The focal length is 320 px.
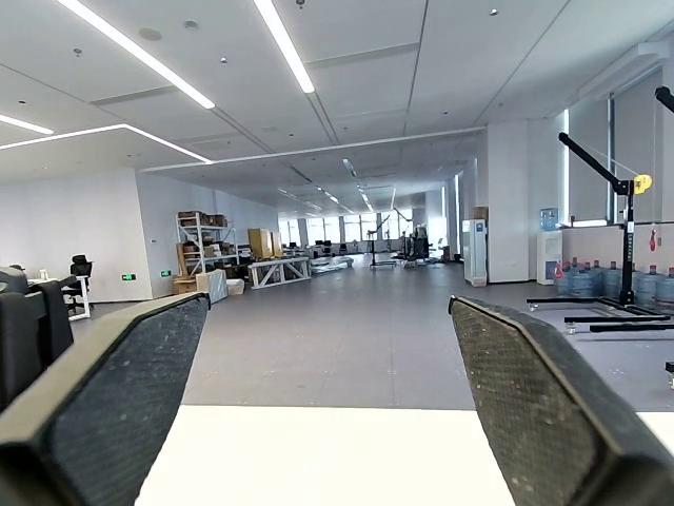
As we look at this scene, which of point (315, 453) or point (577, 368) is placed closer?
point (577, 368)

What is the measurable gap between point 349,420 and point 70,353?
47.7cm

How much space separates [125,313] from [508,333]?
82mm

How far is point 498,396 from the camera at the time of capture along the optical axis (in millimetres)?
73

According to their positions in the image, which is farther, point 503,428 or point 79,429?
point 503,428

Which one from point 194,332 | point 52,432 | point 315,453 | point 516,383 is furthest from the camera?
point 315,453

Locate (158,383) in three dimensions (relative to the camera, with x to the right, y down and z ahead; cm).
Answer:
(-4.0, 2.4, 7.2)

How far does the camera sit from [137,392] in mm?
65

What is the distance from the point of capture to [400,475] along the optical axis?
36.7cm

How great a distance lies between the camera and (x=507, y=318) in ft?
0.232

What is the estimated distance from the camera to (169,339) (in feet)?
0.250

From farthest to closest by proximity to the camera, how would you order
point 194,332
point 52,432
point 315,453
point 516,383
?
point 315,453 > point 194,332 > point 516,383 > point 52,432

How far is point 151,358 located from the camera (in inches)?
2.72

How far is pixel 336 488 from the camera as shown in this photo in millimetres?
356

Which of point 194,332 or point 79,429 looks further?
point 194,332

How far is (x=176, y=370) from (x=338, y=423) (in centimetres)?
44.7

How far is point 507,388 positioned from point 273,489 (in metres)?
0.379

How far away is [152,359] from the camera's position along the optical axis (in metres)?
0.069

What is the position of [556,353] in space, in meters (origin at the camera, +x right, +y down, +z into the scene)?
(0.041, 0.014, 0.059)

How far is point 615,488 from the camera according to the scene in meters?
0.044

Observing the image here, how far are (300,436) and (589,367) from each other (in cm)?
45.8

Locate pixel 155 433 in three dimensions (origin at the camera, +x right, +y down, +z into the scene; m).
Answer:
(-0.040, 0.035, 0.071)

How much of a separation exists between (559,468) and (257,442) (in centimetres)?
46.6
